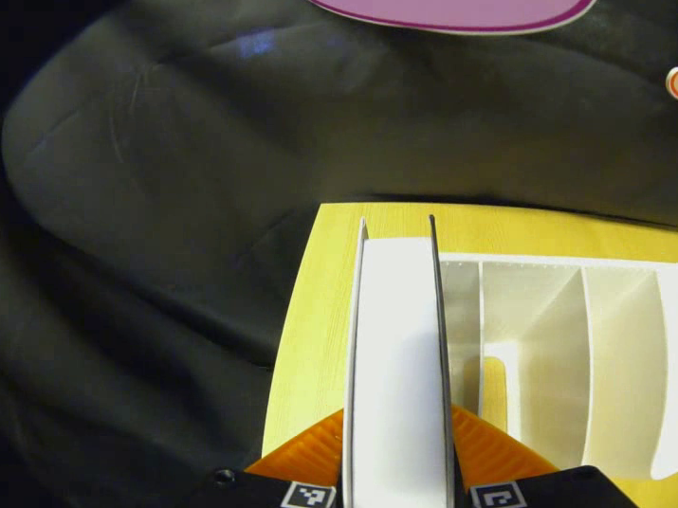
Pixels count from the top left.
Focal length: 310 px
The estimated distance from the tabletop near (313, 334) to the white book near (395, 381) is 0.227 m.
Between the tabletop near (313, 334) and the white book near (395, 381), the lens is nearest to the white book.
The estimated depth of the spot at pixel (155, 272) from the camera is 0.385 m.
The camera sees the spot at pixel (321, 131) at a depth of 0.300 m.
